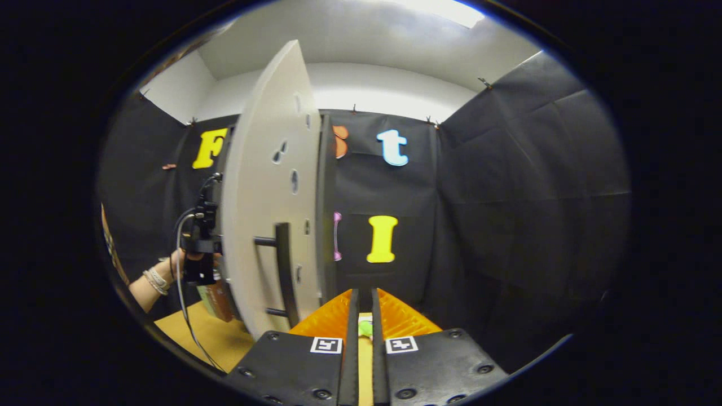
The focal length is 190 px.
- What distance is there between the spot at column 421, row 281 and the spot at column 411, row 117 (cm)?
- Around 127.4 cm
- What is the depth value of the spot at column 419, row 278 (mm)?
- Around 1009 mm
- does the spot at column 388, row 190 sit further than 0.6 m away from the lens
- Yes
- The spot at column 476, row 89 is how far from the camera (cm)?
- Around 139.2 cm
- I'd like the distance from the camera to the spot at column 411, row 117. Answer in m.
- Around 1.125 m
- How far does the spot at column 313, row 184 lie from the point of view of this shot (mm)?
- Around 447 mm
